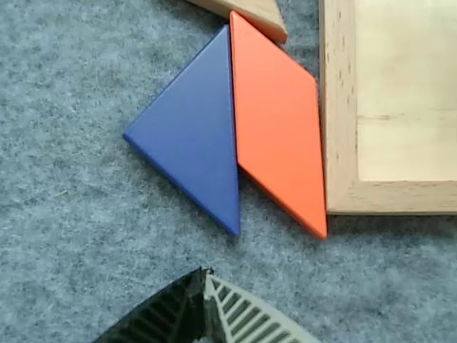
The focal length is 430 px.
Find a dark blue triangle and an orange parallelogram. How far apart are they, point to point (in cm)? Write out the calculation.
Dark blue triangle: at (195, 143), depth ≈ 12.7 cm
Orange parallelogram: at (277, 134), depth ≈ 12.7 cm
Gap in the image plane ≈ 2.5 cm
Depth gap = 12.7 − 12.7 = 0.0 cm
Distance = √(gap in the image plane² + depth gap²) = √(2.5² + 0.0²) = 2.5 cm
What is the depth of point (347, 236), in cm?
13.3
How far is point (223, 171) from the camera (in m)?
0.13
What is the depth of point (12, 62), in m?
0.14
